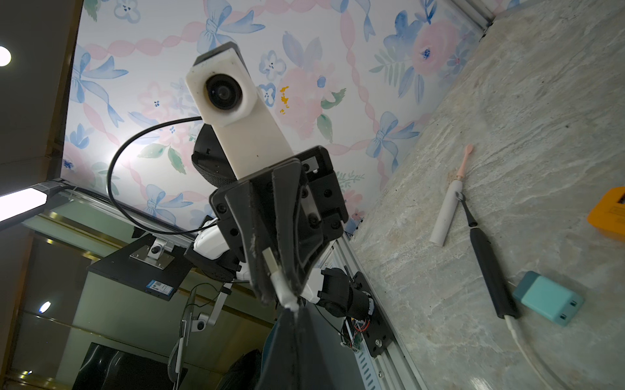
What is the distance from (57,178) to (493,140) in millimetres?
1163

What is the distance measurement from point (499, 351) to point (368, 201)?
0.53m

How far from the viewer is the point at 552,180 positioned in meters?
0.33

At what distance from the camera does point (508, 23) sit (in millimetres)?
532

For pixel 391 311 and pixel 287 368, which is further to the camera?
pixel 391 311

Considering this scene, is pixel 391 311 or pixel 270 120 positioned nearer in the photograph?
pixel 270 120

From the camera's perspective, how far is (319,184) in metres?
0.17

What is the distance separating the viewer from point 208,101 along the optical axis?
13.0 centimetres

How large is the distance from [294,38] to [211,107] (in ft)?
2.00

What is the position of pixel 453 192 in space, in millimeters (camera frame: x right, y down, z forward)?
(318, -5, 448)

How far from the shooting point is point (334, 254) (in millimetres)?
808

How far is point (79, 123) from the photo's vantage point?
62.4 cm

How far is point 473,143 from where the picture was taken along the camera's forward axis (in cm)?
47.7

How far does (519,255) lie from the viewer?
32.6 centimetres

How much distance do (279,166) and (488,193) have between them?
0.45 m

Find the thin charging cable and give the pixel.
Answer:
(510, 326)

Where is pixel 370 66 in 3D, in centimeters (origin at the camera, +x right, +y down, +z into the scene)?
(21.7, -36.4, 66.1)

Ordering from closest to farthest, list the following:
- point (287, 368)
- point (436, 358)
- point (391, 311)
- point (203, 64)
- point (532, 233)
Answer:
point (287, 368) → point (203, 64) → point (532, 233) → point (436, 358) → point (391, 311)
